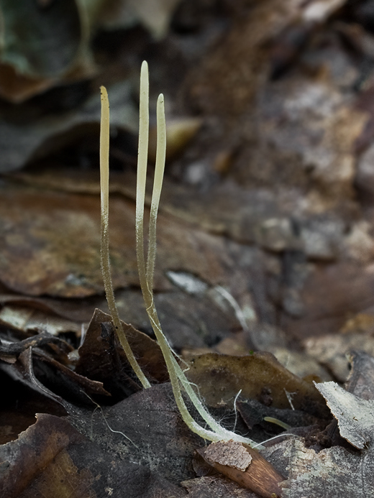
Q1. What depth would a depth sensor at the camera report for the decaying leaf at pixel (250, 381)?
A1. Roughly 123 mm.

